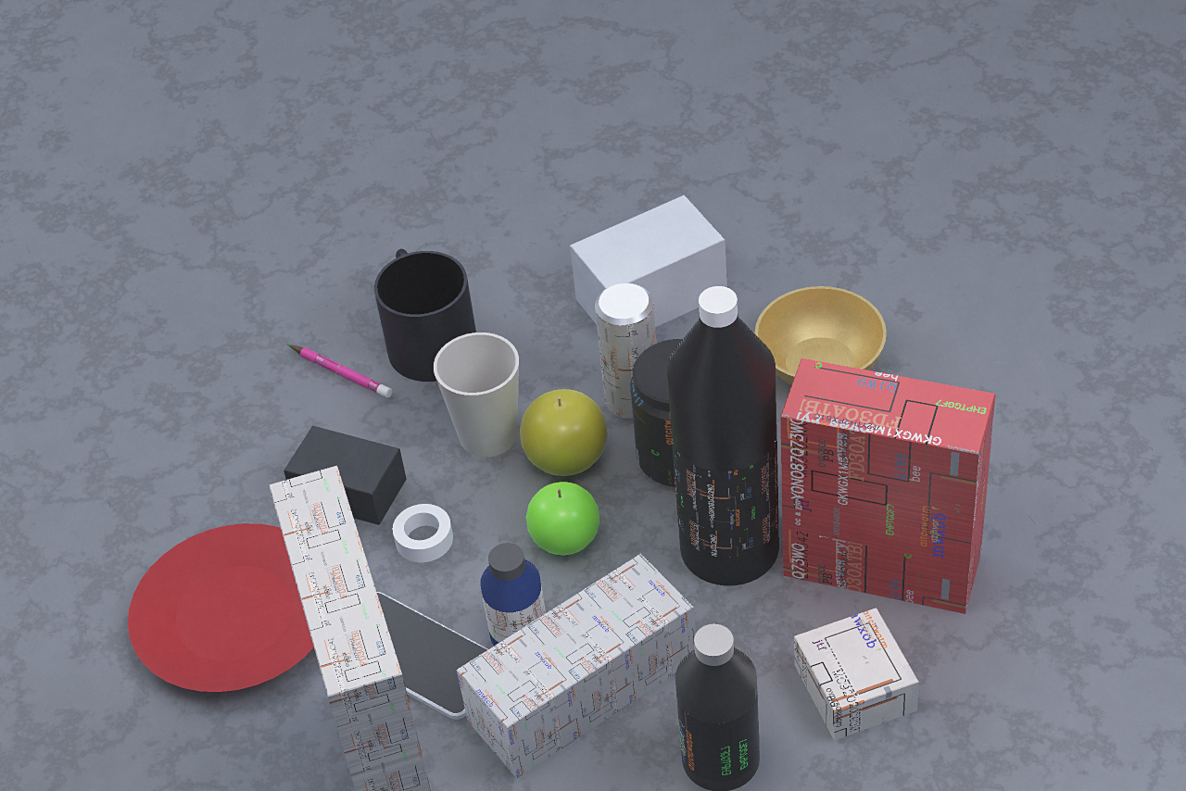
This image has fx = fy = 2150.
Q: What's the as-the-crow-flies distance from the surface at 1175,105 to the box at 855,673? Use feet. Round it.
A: 3 ft
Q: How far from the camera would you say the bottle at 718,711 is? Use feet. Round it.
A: 5 ft
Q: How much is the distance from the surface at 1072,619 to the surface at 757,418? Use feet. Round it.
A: 1 ft
